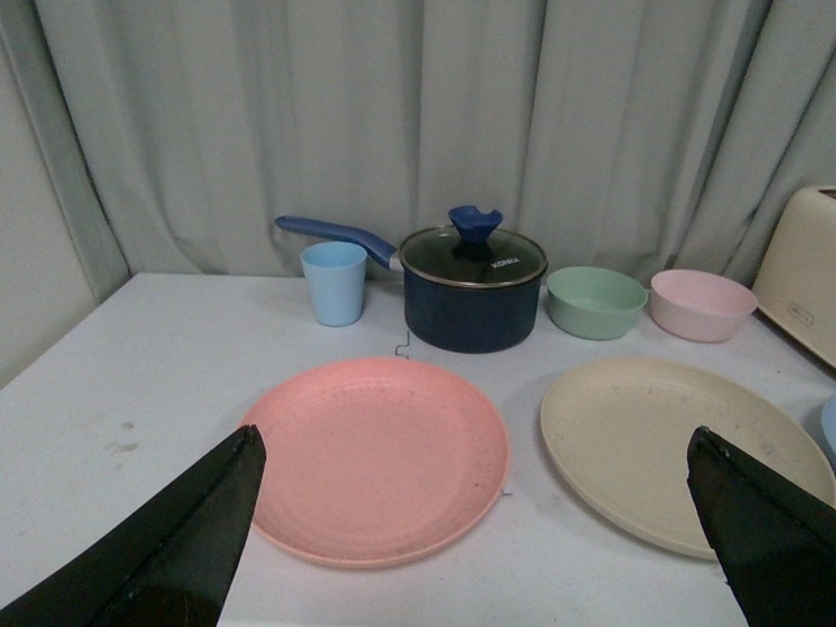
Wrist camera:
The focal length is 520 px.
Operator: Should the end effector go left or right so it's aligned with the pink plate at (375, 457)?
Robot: left
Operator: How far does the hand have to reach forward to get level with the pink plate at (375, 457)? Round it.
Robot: ~25 cm
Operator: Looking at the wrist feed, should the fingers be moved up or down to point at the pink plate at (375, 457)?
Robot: down
